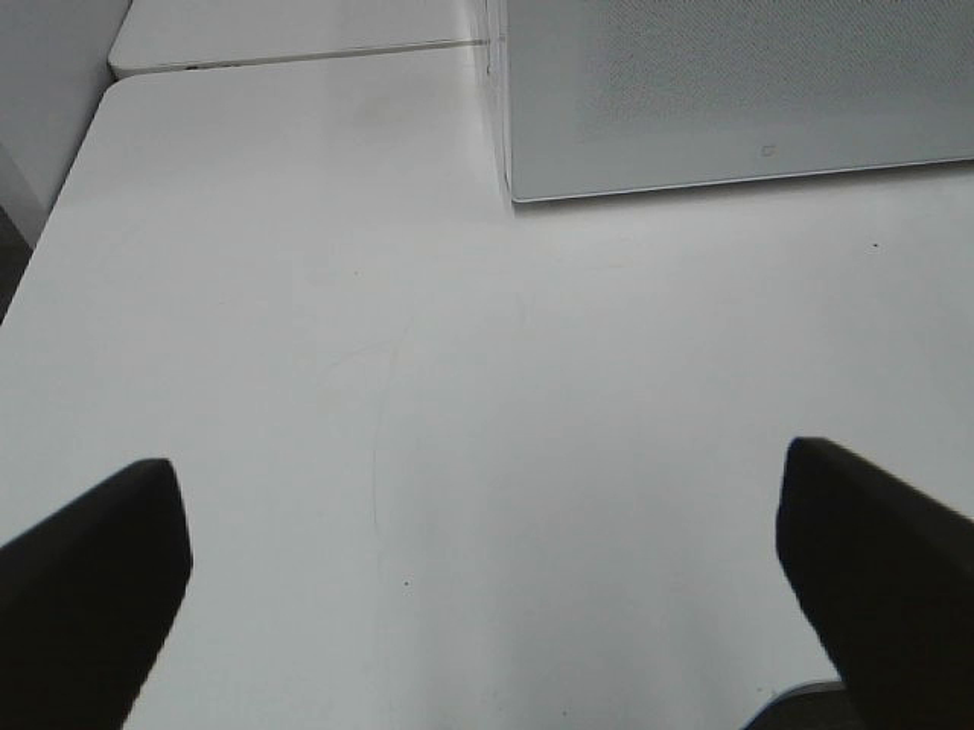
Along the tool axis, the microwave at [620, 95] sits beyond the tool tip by 15.3 inches.
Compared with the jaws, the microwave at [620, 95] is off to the right.
